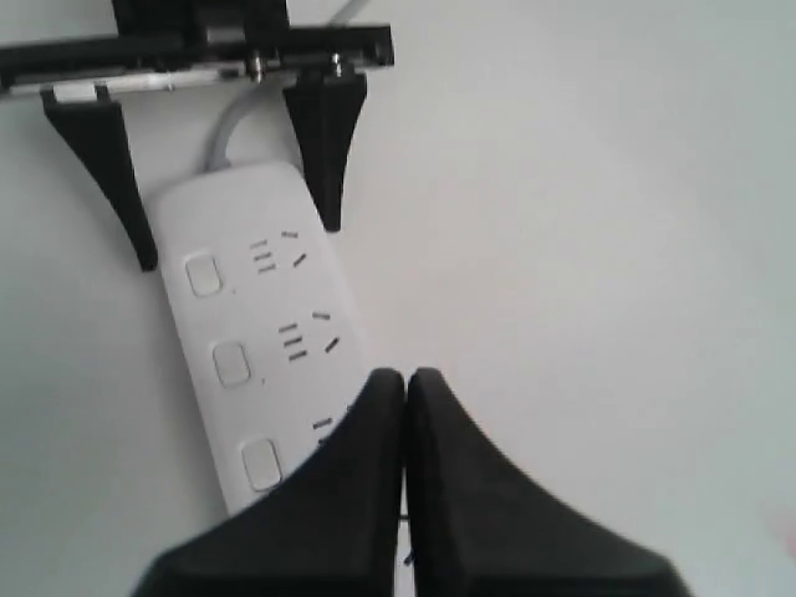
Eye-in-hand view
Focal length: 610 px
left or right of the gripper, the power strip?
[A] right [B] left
[B] left
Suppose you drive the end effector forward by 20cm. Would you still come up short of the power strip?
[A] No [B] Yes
[A] No
